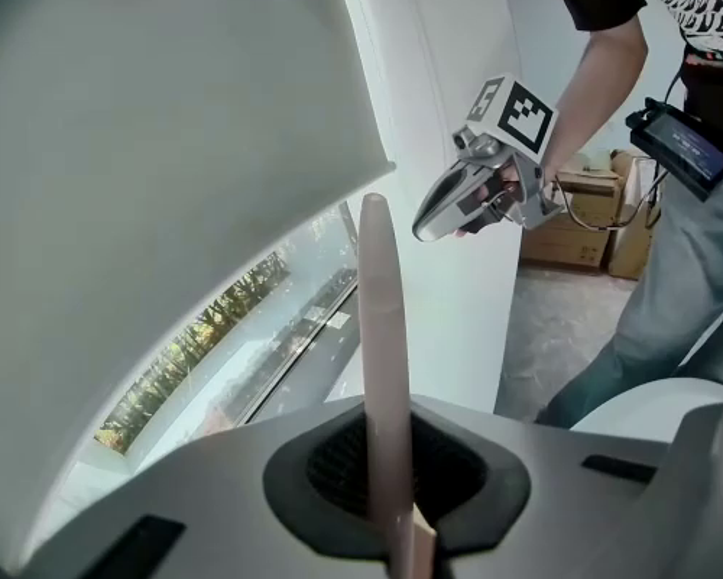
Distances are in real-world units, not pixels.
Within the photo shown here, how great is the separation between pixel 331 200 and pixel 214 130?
0.13m

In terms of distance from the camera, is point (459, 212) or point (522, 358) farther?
point (522, 358)

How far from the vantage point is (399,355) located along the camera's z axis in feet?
0.31

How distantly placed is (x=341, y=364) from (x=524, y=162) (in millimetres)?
431

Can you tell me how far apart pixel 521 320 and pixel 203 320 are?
119.0cm

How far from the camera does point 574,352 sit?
664mm

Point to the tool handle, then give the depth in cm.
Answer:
[376, 355], 9.4 cm

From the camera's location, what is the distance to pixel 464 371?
0.35 metres

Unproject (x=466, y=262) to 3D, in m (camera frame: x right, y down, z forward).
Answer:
(0.223, -0.058, 0.430)

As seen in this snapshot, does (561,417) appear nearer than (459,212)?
No

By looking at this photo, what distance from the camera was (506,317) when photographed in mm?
407

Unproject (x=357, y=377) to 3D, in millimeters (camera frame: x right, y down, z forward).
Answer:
(-9, 173, 415)

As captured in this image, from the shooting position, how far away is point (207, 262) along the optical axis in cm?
14.2

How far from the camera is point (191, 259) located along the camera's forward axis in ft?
0.44

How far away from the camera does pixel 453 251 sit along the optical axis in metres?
0.43

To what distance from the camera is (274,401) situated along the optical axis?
367mm

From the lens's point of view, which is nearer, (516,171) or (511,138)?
(511,138)

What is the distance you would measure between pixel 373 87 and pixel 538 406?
1032 millimetres

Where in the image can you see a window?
(237,340)
